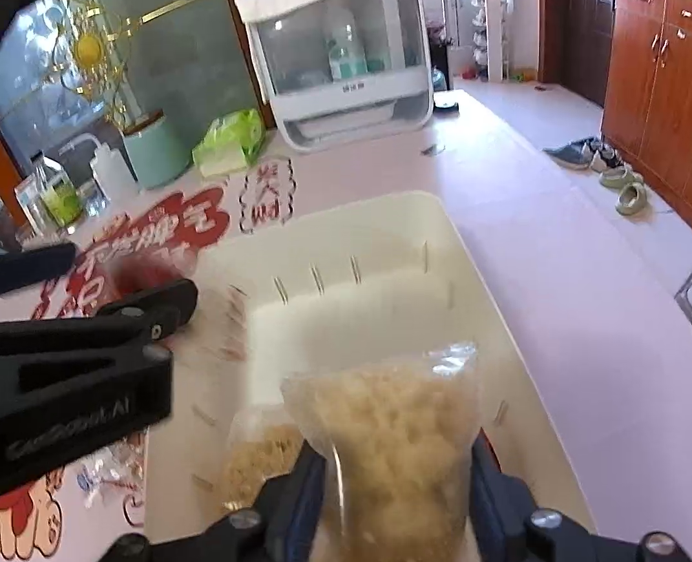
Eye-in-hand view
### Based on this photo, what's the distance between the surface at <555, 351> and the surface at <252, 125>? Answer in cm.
That's roughly 59.9 cm.

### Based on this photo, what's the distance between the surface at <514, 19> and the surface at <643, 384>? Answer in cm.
That's roughly 324.1 cm.

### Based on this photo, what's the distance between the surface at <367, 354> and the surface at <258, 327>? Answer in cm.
That's roughly 11.6 cm.

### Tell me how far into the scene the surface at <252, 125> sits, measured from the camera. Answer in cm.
Somewhere near 65.3 cm.

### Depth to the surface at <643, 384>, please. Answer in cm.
25.0 cm.

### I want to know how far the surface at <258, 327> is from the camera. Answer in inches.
Estimated at 14.9 in.

